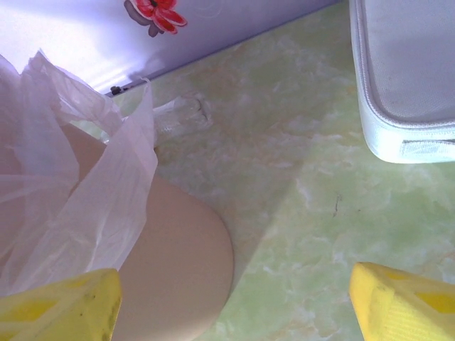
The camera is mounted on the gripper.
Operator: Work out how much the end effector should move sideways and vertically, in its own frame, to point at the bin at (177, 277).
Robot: Left by 4.6 cm; down by 10.6 cm.
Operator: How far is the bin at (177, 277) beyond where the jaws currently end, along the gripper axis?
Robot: 10.4 cm.
